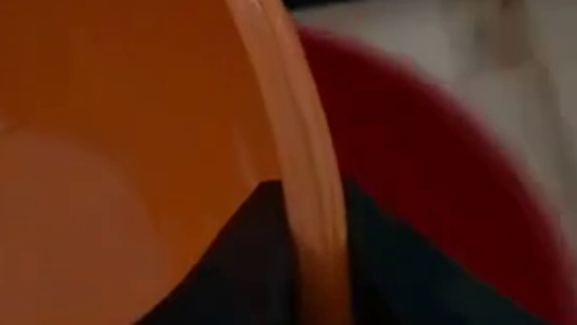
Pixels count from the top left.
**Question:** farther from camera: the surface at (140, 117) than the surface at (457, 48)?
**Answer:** no

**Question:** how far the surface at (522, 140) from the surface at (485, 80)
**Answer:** 1.6 in

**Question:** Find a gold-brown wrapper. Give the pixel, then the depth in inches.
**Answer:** no gold-brown wrapper visible

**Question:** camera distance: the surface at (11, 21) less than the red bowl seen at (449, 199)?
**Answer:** yes

